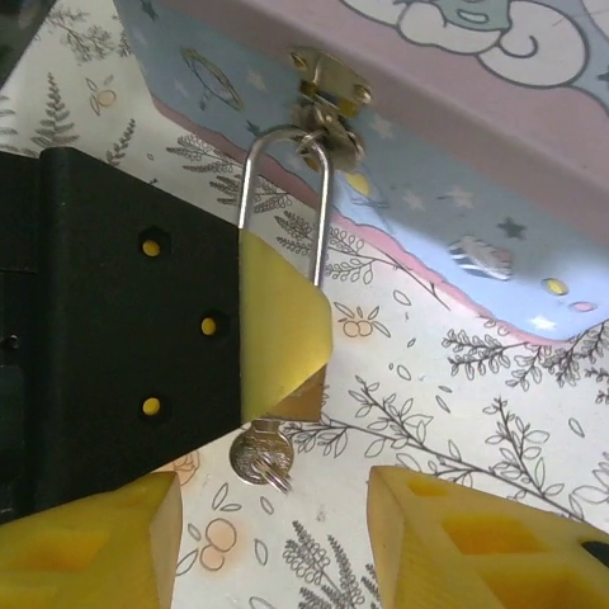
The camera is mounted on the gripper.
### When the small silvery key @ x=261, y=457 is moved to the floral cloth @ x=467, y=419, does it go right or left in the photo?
right

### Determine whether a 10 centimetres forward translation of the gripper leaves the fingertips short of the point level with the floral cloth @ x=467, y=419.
No

